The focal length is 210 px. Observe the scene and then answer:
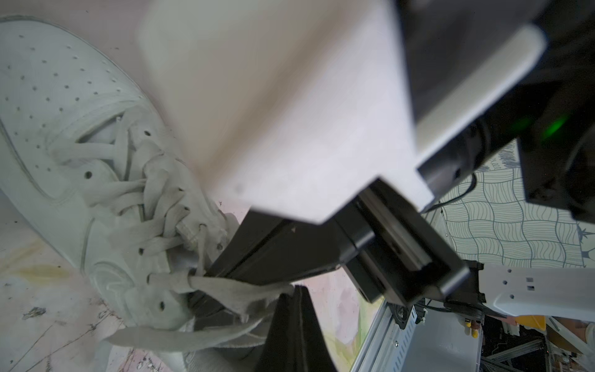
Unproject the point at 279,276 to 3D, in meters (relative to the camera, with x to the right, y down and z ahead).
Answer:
(-0.006, 0.037, 0.087)

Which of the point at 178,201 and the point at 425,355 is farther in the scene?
the point at 425,355

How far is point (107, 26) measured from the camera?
17.9 cm

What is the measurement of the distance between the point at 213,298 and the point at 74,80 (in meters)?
0.139

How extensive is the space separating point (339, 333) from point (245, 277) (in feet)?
0.987

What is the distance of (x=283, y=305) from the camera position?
0.081 metres

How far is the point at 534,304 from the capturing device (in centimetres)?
28.1

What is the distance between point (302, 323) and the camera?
7.1 cm

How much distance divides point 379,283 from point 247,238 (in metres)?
0.069

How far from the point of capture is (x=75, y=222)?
118mm

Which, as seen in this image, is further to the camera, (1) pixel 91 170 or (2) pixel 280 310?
(1) pixel 91 170

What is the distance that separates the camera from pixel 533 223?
1.773ft

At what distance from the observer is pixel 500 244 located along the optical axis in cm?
61.0

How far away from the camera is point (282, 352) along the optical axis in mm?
61

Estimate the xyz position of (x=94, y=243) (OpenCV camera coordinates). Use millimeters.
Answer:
(-112, 33, 118)

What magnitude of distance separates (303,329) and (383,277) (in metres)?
0.045

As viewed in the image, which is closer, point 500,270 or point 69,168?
point 69,168
